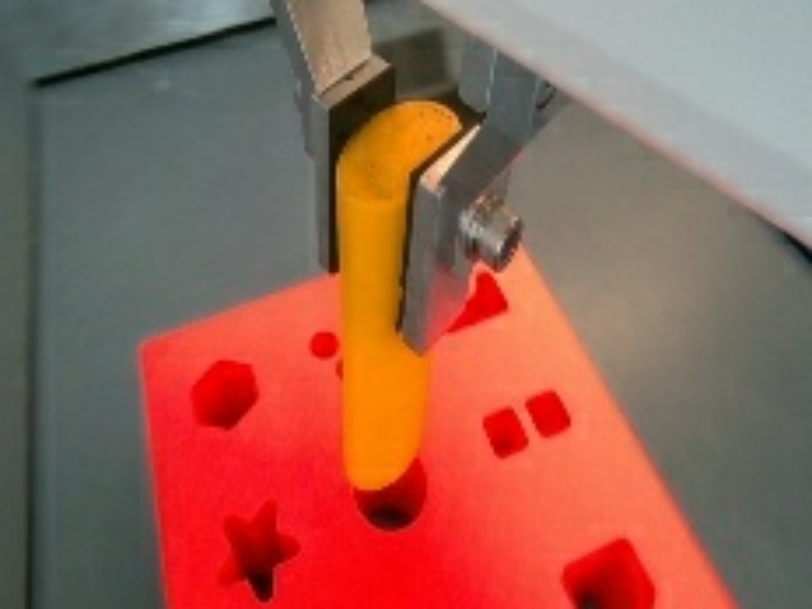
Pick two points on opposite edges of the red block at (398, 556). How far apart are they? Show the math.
Real size ≈ 23.5 cm
Endpoints: (167, 584), (685, 523)
Apparent size = √((685 - 167)² + (584 - 523)²) = 522 px
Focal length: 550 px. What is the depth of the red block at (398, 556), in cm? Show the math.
Depth = focal length × real size / apparent size = 550 × 23.5 / 522 = 24.8 cm
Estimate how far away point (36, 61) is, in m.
0.515
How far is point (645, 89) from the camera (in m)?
0.064
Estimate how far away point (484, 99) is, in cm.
10.1
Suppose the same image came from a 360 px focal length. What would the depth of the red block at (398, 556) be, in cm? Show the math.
Depth = focal length × real size / apparent size = 360 × 23.5 / 522 = 16.2 cm
